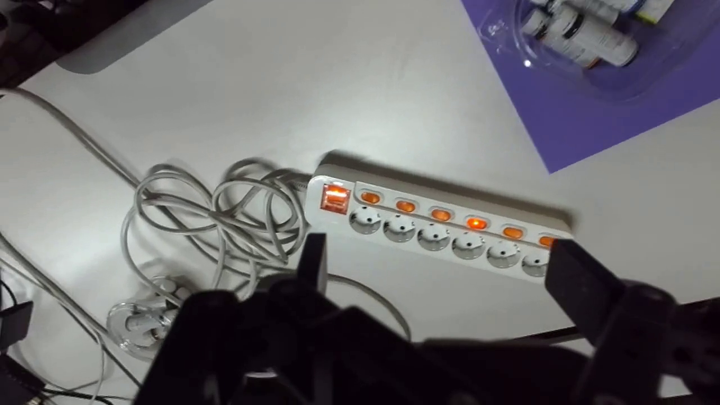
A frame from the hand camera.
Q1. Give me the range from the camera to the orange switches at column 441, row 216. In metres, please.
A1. Maybe 0.48 m.

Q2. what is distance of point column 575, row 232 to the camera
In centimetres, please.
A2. Point column 575, row 232 sits about 50 cm away.

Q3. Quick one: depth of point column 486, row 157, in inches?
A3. Roughly 19 in.

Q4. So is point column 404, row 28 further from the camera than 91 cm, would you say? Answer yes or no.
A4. No.

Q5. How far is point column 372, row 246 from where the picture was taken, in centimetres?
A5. Point column 372, row 246 sits about 56 cm away.

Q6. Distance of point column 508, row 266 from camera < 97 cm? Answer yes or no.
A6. Yes.

